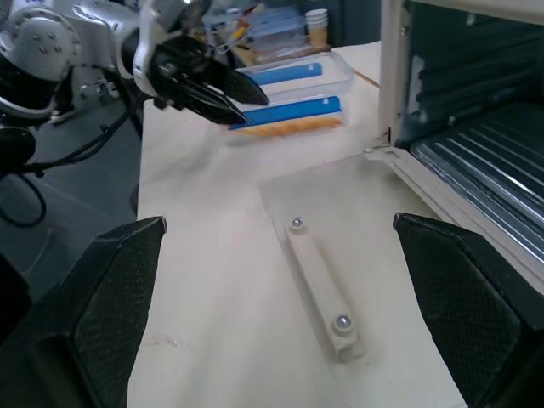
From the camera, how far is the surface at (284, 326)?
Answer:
9.8 in
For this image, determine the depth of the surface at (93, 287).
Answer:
2.4 in
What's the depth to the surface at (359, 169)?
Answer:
14.9 in
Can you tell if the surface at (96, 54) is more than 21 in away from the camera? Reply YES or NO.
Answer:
NO
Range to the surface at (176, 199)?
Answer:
15.7 in
